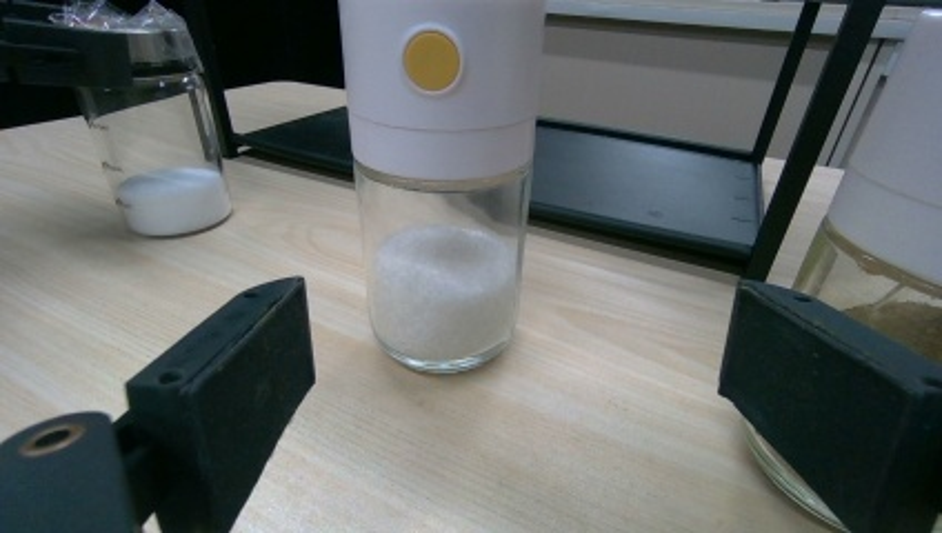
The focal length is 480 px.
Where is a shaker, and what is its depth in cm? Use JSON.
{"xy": [441, 54], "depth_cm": 12.0}
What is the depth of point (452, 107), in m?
0.128
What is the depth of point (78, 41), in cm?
20.0
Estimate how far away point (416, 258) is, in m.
0.156
